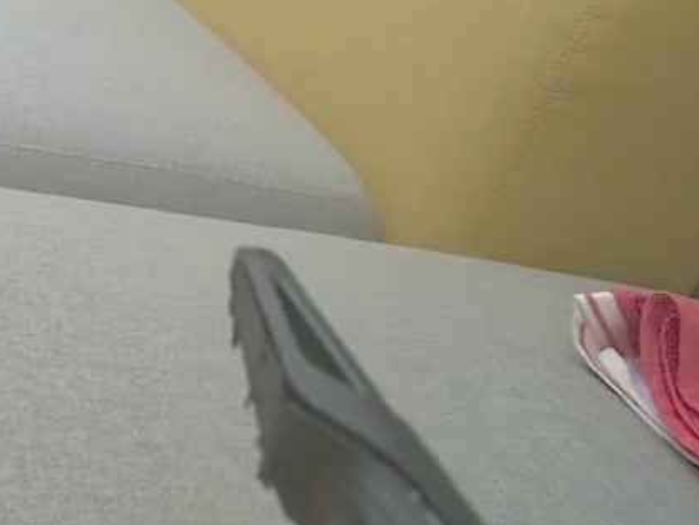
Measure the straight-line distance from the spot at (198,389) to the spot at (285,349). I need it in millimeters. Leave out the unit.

267

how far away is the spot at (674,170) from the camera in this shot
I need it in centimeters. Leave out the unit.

84.6

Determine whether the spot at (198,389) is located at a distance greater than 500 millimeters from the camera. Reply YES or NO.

NO

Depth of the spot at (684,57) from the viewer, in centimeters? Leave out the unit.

78.5

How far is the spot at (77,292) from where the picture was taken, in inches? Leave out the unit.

14.7

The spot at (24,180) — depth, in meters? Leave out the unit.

0.618

